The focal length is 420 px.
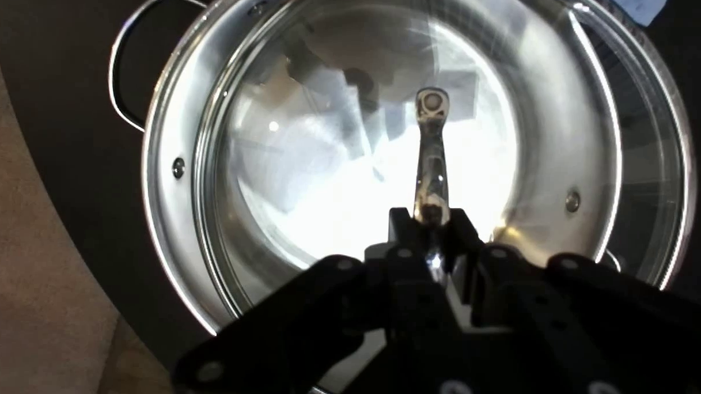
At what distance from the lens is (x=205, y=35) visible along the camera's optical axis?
198 mm

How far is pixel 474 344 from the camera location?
9.1 cm

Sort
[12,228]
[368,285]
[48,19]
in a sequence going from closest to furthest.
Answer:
[368,285] → [48,19] → [12,228]

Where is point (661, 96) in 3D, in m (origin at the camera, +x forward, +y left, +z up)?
(0.192, -0.142, 0.046)

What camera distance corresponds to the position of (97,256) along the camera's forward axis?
36.3 cm

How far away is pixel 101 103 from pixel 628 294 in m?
0.355

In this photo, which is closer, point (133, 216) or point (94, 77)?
point (94, 77)

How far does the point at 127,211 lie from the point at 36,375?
4.546 ft

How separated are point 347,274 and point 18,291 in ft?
5.026

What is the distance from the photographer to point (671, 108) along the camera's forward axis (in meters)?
0.192

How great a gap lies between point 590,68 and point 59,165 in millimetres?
379

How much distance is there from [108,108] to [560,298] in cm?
34.0

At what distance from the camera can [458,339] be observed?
0.084m

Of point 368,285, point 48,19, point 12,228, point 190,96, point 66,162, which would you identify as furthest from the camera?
point 12,228

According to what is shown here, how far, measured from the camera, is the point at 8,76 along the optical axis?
1.059ft

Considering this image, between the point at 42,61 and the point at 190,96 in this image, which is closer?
the point at 190,96

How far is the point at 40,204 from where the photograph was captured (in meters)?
1.188

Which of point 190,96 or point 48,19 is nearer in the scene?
point 190,96

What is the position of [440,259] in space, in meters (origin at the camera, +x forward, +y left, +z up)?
(0.157, -0.034, -0.023)

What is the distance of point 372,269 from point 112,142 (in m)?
0.290

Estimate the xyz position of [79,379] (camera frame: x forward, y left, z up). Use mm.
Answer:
(1339, 854, -576)

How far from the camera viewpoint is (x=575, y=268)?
4.61 inches

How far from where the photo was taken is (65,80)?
322 millimetres
